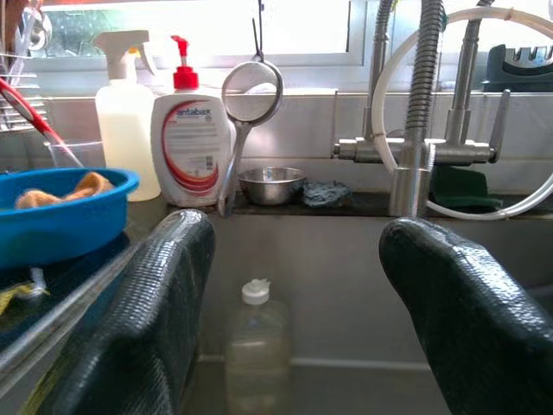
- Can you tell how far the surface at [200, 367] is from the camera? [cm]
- Approximately 46.6 cm.
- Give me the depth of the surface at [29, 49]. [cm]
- About 42.9 cm from the camera.
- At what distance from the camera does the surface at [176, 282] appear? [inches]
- About 2.7 in from the camera.
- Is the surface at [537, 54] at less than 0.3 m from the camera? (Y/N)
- N.
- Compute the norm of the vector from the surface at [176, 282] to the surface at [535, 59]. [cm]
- Around 53.7 cm.
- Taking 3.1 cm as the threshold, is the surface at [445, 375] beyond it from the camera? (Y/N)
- Y.
